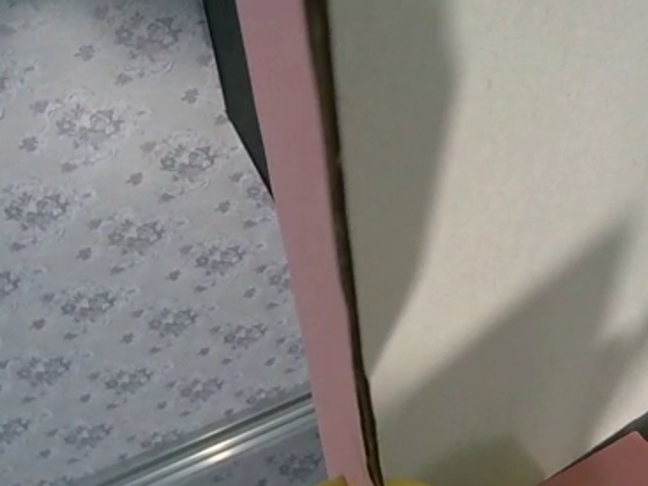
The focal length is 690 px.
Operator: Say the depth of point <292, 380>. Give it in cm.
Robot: 84.1 cm
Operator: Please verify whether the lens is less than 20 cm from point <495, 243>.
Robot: yes
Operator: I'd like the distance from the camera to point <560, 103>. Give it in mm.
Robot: 89 mm
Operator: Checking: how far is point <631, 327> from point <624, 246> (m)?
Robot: 0.022 m
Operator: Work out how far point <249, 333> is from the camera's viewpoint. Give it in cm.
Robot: 76.4 cm
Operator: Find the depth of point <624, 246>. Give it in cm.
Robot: 11.2 cm
